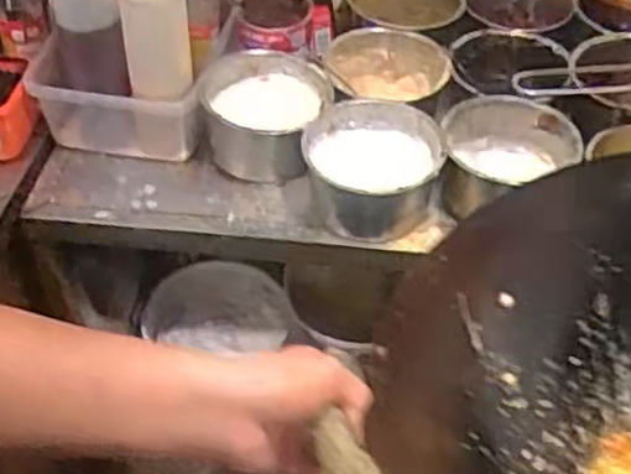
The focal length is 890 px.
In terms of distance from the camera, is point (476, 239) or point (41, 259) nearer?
point (476, 239)

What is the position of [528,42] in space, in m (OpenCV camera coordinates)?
(0.282, -0.257, 1.175)

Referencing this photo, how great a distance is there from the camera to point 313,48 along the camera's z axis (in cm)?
113.2

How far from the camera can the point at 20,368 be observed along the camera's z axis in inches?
20.29

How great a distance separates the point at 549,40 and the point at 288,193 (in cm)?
41.1

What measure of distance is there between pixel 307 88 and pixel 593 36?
380 millimetres

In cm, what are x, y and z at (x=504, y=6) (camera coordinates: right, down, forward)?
(27.9, -34.1, 131.4)

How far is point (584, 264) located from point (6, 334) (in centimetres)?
49.6

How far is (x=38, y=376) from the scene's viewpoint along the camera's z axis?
51.6cm

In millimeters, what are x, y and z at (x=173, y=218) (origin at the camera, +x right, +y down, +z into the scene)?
(-165, -22, 1037)

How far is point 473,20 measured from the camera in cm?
119.5

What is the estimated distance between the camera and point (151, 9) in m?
0.985

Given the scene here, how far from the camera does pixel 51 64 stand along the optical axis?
1.086m

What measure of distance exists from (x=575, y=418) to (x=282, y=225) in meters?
0.427

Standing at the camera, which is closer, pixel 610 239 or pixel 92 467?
pixel 610 239

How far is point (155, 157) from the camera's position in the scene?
1.083 metres

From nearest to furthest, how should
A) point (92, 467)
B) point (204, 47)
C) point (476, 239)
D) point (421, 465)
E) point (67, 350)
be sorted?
point (67, 350) < point (421, 465) < point (476, 239) < point (204, 47) < point (92, 467)

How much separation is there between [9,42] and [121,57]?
0.580ft

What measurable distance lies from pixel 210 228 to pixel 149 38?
0.225 metres

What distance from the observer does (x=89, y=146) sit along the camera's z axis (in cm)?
110.8

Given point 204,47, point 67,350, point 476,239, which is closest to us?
point 67,350

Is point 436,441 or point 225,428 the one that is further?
point 436,441

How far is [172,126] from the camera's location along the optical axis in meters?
1.039
